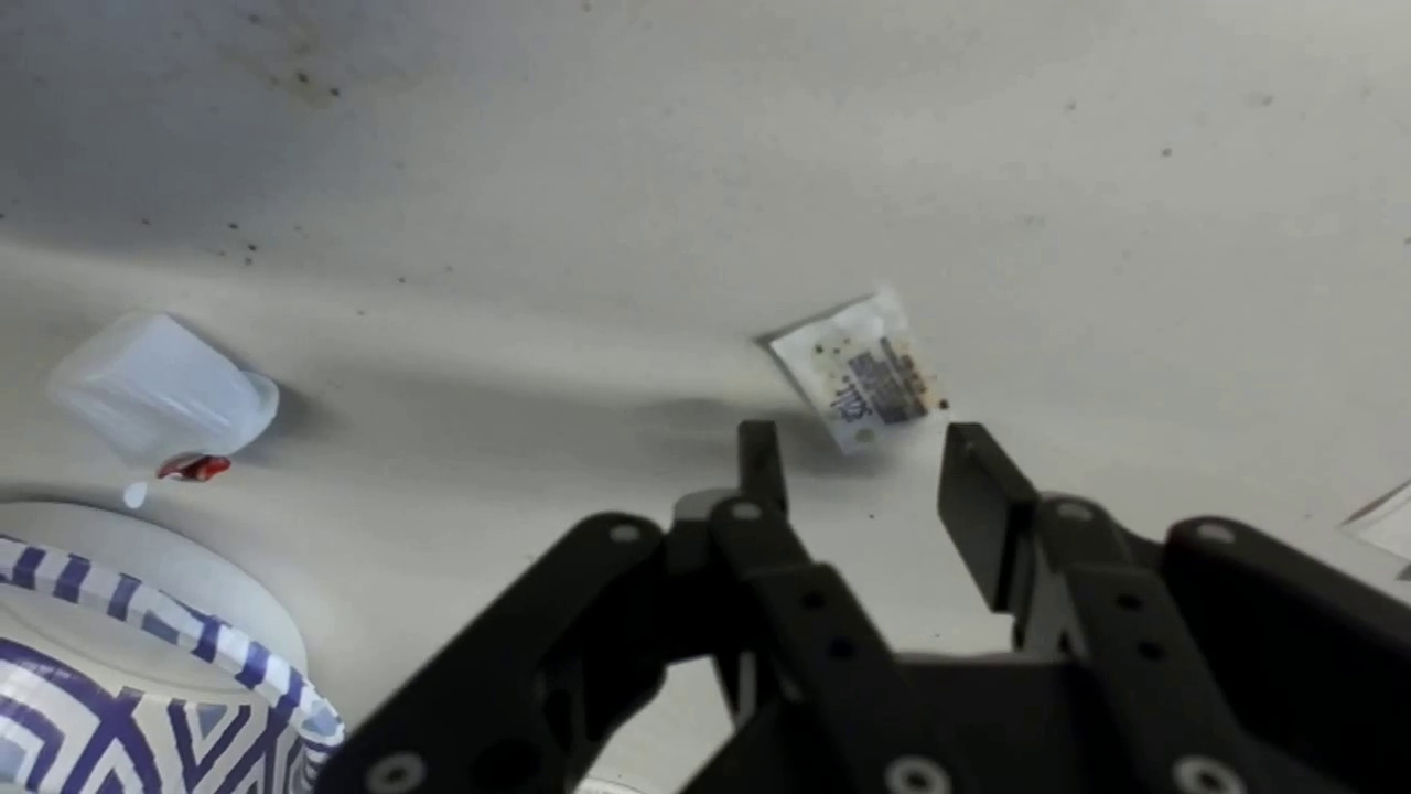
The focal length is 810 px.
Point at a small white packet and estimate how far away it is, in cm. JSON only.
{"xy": [854, 369], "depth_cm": 17.0}
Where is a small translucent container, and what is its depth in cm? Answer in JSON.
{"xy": [165, 387], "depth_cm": 16.7}
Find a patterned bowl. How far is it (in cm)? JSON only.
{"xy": [144, 672], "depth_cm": 27.5}
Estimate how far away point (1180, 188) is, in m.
0.139
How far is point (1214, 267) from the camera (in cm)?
14.8
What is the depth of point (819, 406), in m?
0.177
